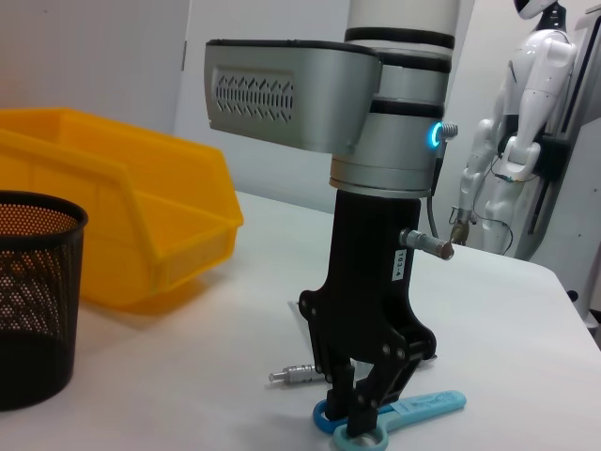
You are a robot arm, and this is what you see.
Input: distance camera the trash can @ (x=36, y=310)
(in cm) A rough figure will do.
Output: 31 cm
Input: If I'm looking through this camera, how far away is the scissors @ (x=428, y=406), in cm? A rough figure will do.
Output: 39 cm
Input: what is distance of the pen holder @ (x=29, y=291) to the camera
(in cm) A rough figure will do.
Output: 31 cm
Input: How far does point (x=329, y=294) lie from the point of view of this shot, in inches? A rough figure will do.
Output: 12 in
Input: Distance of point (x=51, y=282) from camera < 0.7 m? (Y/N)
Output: Y
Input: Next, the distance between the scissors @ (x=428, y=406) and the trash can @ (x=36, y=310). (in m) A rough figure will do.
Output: 0.26 m
